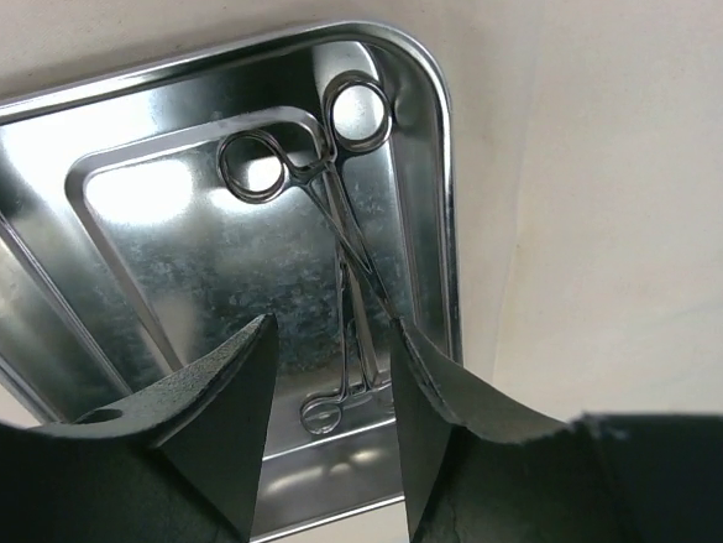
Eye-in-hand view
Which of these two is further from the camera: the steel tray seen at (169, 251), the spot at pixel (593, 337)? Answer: the spot at pixel (593, 337)
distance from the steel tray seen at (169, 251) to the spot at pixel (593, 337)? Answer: 24.0 cm
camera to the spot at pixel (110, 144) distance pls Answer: 16.2 cm
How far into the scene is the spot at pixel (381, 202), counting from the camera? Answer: 20.1 cm
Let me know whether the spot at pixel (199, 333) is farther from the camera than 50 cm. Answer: no
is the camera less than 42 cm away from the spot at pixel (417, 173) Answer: yes
